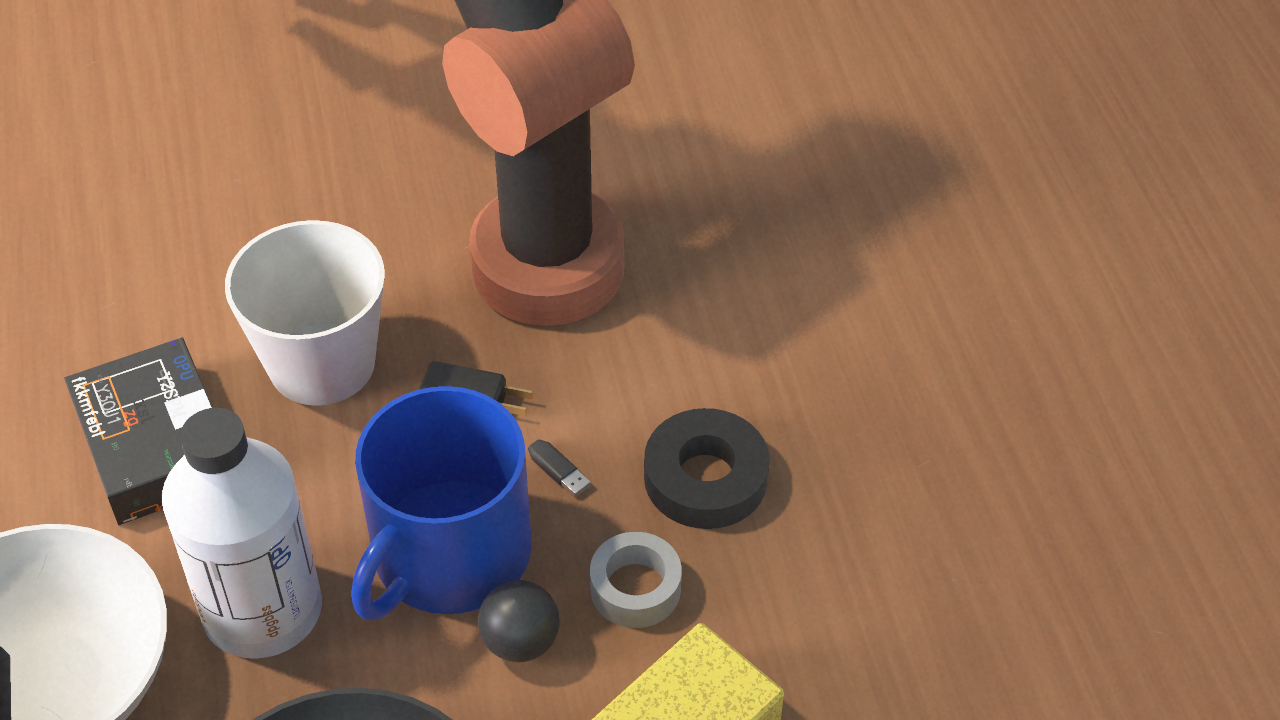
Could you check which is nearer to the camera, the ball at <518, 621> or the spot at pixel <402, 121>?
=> the ball at <518, 621>
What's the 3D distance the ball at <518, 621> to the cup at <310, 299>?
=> approximately 27 centimeters
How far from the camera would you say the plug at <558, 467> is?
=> approximately 106 centimeters
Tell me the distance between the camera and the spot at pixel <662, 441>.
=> approximately 106 centimeters
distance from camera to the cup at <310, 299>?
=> approximately 112 centimeters
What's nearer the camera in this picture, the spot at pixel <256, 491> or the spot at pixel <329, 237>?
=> the spot at pixel <256, 491>
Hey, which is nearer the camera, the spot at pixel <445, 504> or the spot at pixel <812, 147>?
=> the spot at pixel <445, 504>
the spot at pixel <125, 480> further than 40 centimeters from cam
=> yes
